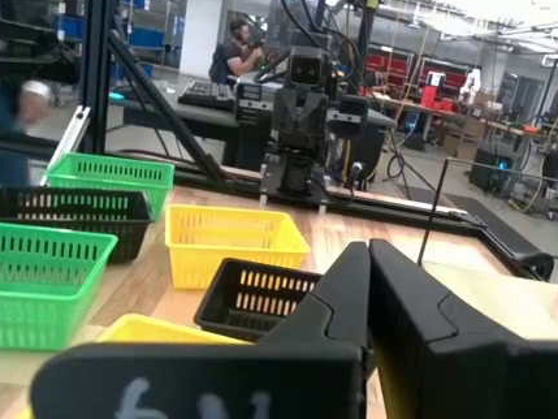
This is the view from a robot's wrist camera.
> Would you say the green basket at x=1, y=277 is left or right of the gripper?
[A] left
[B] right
A
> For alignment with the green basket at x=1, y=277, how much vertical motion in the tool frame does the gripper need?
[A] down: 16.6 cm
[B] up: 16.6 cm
A
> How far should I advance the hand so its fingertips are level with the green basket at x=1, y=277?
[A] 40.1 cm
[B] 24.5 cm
B
